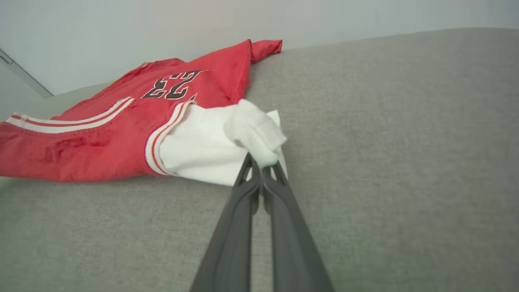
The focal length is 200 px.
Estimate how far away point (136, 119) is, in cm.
19.6
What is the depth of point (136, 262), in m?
0.144
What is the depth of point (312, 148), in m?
0.172
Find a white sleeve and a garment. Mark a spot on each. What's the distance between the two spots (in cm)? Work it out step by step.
White sleeve: pixel (202, 150), depth ~ 13.9 cm
Garment: pixel (96, 144), depth ~ 20.5 cm
Offset in the image plane ~ 13.3 cm
Depth offset = 20.5 - 13.9 = 6.6 cm
Straight-line distance = sqrt(offset in the image plane**2 + depth offset**2) = sqrt(13.3**2 + 6.6**2) = 14.8 cm
